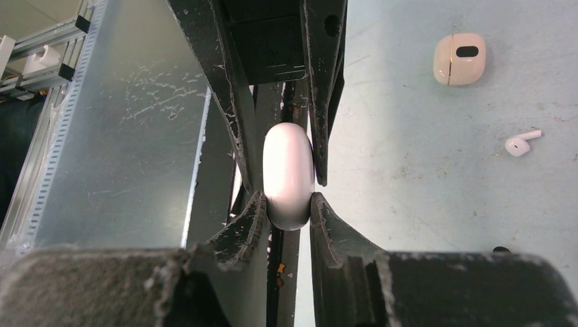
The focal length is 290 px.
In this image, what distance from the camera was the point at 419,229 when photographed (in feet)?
0.898

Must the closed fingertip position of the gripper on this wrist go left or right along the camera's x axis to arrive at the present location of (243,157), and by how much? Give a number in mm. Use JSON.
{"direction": "left", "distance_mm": 24}

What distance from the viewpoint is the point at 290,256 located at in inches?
12.95

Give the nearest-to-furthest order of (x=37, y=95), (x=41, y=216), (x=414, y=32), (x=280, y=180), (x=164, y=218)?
(x=280, y=180)
(x=414, y=32)
(x=164, y=218)
(x=41, y=216)
(x=37, y=95)

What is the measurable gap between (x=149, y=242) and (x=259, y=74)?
1.042ft

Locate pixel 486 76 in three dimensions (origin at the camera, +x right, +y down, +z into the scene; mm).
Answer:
(193, -86, 288)

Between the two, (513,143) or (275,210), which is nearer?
(275,210)

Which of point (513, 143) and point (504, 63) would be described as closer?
point (513, 143)

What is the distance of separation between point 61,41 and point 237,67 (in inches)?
30.23

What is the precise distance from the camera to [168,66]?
0.494 meters

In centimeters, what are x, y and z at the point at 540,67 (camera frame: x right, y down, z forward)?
(23.3, -9.0, 27.1)

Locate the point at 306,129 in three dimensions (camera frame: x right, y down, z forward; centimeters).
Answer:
(1.8, -4.2, 35.6)

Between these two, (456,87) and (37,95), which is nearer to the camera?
(456,87)

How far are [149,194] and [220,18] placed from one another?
1.173 feet

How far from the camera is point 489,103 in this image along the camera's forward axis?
0.280 m

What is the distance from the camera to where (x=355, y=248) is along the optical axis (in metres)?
0.079

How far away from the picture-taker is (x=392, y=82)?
32.6 cm

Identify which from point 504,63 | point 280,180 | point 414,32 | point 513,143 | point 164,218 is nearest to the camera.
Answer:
point 280,180

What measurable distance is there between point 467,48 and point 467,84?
35 millimetres

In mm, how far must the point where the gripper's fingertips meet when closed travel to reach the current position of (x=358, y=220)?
169

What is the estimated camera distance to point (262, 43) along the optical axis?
167 millimetres

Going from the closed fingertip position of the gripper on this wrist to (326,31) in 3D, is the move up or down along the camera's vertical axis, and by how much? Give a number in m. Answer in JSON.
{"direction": "up", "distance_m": 0.078}

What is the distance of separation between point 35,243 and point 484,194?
672 mm

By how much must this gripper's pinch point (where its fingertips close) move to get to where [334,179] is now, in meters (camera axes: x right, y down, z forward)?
(0.048, -0.001, 0.173)

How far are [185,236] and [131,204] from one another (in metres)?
0.122

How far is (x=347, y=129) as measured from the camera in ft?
1.090

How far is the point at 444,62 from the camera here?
28.7 centimetres
